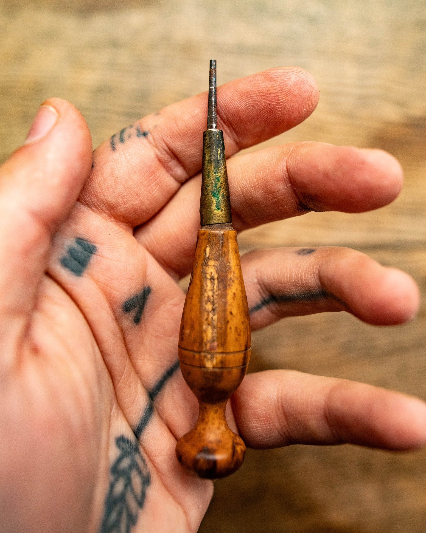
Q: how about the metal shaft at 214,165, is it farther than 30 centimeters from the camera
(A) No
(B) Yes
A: (A)
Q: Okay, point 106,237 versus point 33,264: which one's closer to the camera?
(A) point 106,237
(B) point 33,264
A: (B)
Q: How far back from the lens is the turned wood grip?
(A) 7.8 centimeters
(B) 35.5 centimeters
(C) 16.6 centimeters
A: (C)
